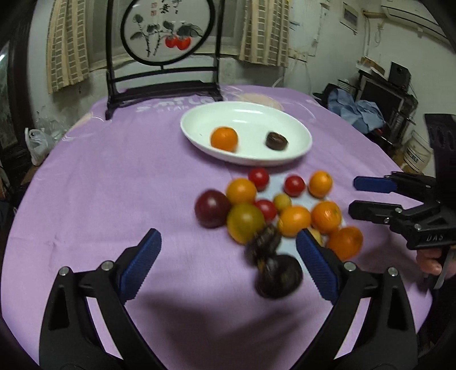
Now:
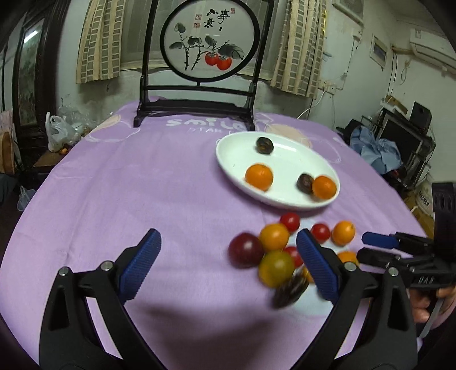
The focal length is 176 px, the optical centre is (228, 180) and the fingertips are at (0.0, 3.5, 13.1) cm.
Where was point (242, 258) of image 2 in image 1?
[207, 215]
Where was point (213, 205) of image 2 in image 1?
[181, 172]
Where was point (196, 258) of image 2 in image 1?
[166, 224]
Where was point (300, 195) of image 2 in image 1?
[268, 151]
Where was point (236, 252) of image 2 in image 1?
[201, 209]
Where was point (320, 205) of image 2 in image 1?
[291, 158]
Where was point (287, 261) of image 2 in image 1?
[256, 214]
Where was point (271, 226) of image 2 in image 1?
[236, 182]
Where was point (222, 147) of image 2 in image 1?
[187, 120]
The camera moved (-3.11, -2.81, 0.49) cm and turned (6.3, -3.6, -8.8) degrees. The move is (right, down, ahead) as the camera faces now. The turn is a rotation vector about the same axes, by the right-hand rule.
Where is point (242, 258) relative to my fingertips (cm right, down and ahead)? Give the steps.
Same point in image 1: (207, 215)
Lens distortion: small
Without the rotation = (207, 215) rotated by (-6.3, 3.6, 8.8) degrees = (211, 232)
Shift in x = 211 − 242 = -31 px
Pixels from centre = 211 − 228 = -17 px
Depth = (focal length × move right − pixels from centre × move ahead) / shift = (176 × (-3.11) − (-17) × 0.49) / (-31) = (-547.36 − (-8.33)) / (-31) = -539.03 / (-31) = 17.4 cm
Right of the camera ≈ 1.6 cm
Down from the camera ≈ 8.3 cm
From the fingertips = (right, down, depth) − fingertips = (1.6, 8.3, 17.4) − (0.0, 3.5, 13.1) = (1.6, 4.8, 4.3) cm
Would the fingertips close on that exact spot? no
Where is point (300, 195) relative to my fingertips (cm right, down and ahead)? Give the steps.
Same point in image 1: (268, 151)
Lens distortion: too large to triangulate
Estimated depth ≈ 29.2 cm
Right of the camera ≈ 12.8 cm
Down from the camera ≈ 2.6 cm
From the fingertips = (right, down, depth) − fingertips = (12.8, 2.6, 29.2) − (0.0, 3.5, 13.1) = (12.8, -0.9, 16.1) cm
Would the fingertips close on that exact spot? no
